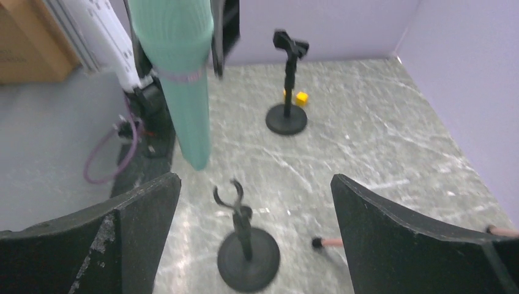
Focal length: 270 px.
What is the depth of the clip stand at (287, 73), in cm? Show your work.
Physical size ≈ 23.8 cm
Edge pixels: (286, 135), (288, 35)
Apparent size = √((288 - 286)² + (135 - 35)²) = 100 px
Distance = focal length × physical size / apparent size = 270 × 23.8 / 100 = 64.3 cm
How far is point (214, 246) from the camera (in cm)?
50.4
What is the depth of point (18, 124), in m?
0.693
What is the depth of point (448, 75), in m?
0.691
